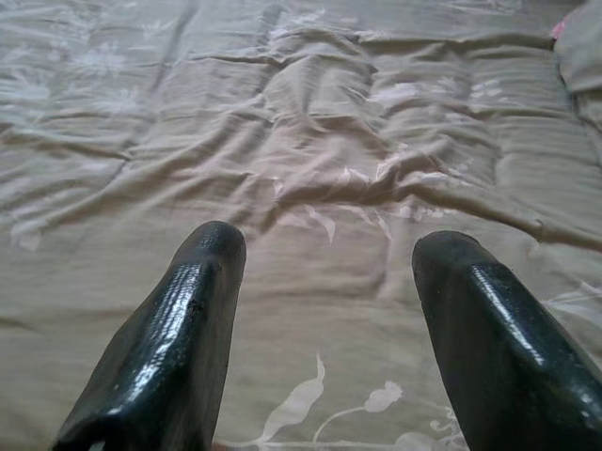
1. How far off is the spot at 344,342 from whoever took this picture (inches)? Digits only.
12.0
2. Estimate the extra distance from the camera to the spot at 367,246 compared with the spot at 396,365. I need it in inches. Digits only.
2.7
3. Camera distance of the spot at 237,97 (inches)? Digits only.
19.5
